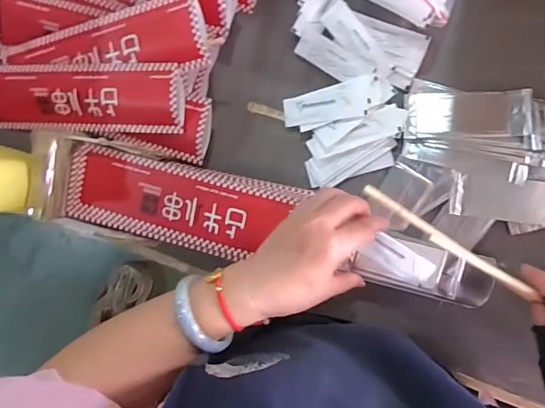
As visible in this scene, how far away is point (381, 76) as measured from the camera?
0.433 metres

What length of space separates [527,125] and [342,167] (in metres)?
0.186

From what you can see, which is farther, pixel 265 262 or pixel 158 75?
pixel 158 75

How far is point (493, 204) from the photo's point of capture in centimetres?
41.2

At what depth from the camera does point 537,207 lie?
1.311ft

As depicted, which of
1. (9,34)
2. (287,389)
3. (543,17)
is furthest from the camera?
(9,34)

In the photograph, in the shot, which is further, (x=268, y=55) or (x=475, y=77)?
(x=268, y=55)

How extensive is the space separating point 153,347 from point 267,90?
291mm

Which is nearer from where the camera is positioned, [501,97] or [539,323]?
[539,323]

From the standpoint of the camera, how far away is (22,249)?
1381 mm

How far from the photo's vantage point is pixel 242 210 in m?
0.447

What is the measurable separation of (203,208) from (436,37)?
30.0 cm

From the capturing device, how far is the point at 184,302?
350 mm

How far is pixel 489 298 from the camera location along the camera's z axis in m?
0.428

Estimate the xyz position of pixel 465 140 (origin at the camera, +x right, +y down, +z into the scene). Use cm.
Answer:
(19.5, -6.4, 41.4)

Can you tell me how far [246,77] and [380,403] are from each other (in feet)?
1.182

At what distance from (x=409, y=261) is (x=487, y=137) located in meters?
0.147

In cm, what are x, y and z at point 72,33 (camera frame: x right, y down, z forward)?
(-22.5, -19.5, 50.6)

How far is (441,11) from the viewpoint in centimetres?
38.7

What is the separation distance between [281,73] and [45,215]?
11.86 inches

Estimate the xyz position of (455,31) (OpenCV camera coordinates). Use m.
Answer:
(0.187, -0.177, 0.419)

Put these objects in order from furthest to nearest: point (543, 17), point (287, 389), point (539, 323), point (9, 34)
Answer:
point (9, 34) > point (543, 17) > point (539, 323) > point (287, 389)

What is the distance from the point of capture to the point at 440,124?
16.52 inches
